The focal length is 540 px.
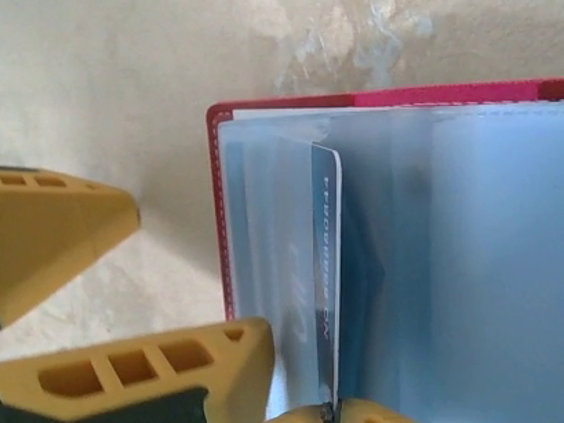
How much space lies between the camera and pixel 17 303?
0.201m

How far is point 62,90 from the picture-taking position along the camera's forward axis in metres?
0.246

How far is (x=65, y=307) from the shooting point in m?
0.295

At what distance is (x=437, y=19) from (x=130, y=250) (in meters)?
0.160

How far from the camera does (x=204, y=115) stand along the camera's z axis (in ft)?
0.556

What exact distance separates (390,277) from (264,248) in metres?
0.034

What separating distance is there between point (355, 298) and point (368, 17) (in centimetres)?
6.0

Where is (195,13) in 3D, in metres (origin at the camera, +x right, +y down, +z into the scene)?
(-0.025, -0.058, 0.164)

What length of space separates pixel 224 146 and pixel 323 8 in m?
0.042

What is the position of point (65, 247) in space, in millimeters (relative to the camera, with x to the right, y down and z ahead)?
(-77, 13, 203)

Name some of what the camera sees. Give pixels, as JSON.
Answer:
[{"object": "open card holder", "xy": [222, 211]}]

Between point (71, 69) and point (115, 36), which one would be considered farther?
point (71, 69)

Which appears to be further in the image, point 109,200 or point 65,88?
point 65,88

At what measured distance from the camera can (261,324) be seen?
0.133 meters

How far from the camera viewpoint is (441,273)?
0.104 meters

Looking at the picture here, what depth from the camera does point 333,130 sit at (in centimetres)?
11.4

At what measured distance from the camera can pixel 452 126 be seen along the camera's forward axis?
0.318 ft

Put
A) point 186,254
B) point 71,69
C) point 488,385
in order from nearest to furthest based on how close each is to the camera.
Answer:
point 488,385 < point 186,254 < point 71,69
